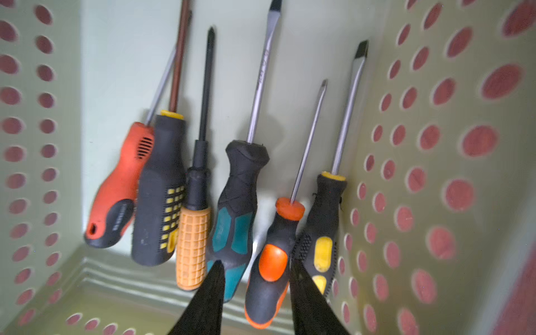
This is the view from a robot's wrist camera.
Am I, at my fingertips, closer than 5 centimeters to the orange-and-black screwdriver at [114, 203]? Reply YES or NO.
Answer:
NO
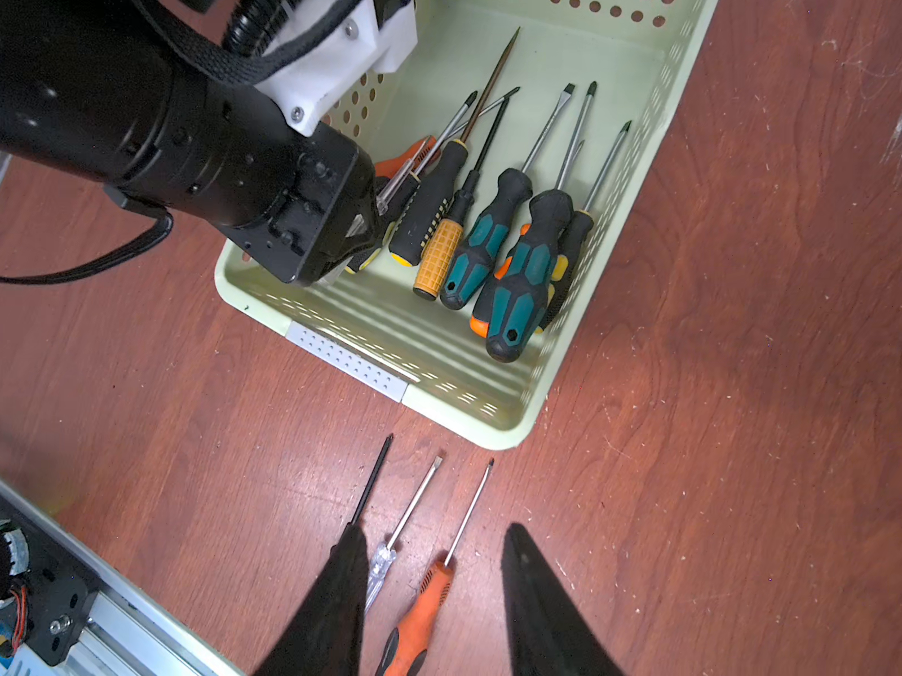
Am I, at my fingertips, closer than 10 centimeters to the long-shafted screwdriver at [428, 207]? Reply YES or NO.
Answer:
NO
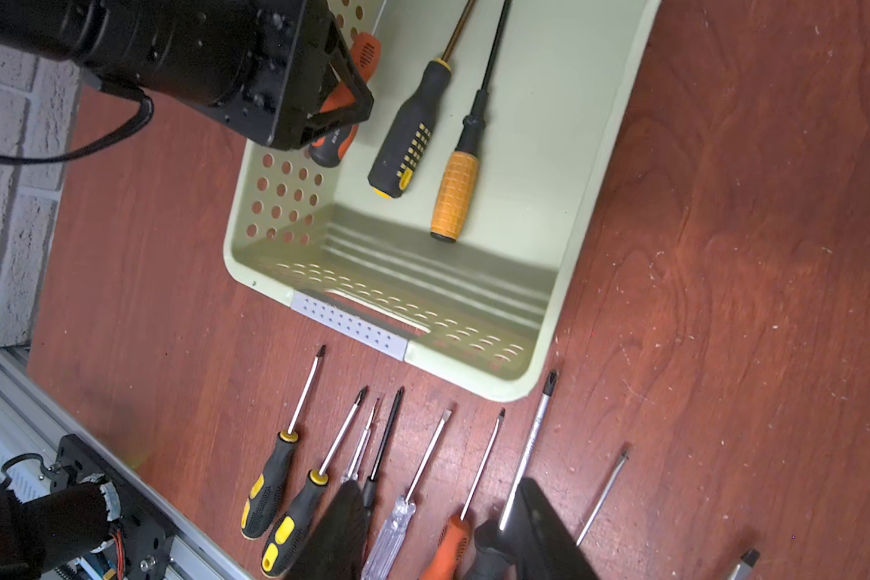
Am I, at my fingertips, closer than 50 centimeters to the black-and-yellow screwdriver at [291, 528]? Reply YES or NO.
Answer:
YES
